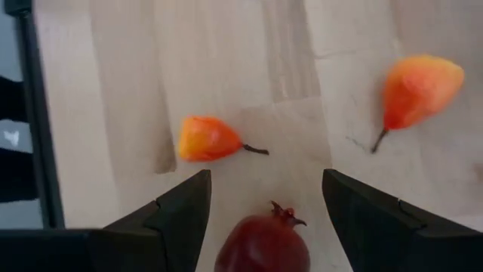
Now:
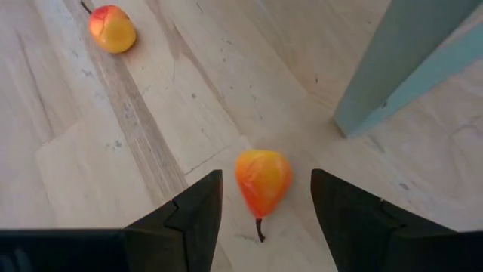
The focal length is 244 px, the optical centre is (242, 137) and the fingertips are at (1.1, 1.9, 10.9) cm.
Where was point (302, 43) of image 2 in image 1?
out of view
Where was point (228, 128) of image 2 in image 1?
[385, 28]
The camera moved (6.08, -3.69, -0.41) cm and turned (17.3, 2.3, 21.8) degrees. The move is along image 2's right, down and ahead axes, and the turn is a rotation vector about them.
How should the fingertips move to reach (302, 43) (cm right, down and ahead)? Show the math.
Same point in image 1: out of view, so can't triangulate
Estimated depth ≈ 15.7 cm
Right of the camera = (x - centre x) × depth / focal length = (302 - 242) × 15.7 / 244 = 3.9 cm
Down from the camera = (y - centre y) × depth / focal length = (43 - 137) × 15.7 / 244 = -6.0 cm
Offset = (right, down, depth) - fingertips = (3.9, -6.0, 15.7) - (1.1, 1.9, 10.9) = (2.8, -7.9, 4.8) cm
If I closed now, would that point be between the fingertips? no
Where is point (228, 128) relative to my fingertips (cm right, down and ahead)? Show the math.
Same point in image 1: (385, 28)
Lens distortion: small
Corrected for the turn = (385, 28) rotated by (-17.3, -2.3, -21.8) degrees = (327, 71)
Parallax in x = 327 - 228 = 99 px
Pixels from centre = 327 - 242 = 85 px
Depth = (focal length × move right - pixels from centre × move ahead) / parallax = (244 × 6.08 - 85 × (-0.41)) / 99 = (1483.52 - (-34.85)) / 99 = 1518.37 / 99 = 15.3 cm
Right of the camera = (x - centre x) × depth / focal length = (228 - 242) × 15.3 / 244 = -0.9 cm
Down from the camera = (y - centre y) × depth / focal length = (128 - 137) × 15.3 / 244 = -0.6 cm
Offset = (right, down, depth) - fingertips = (-0.9, -0.6, 15.3) - (1.1, 1.9, 10.9) = (-2.0, -2.5, 4.4) cm
If I closed now, would that point be between the fingertips? no
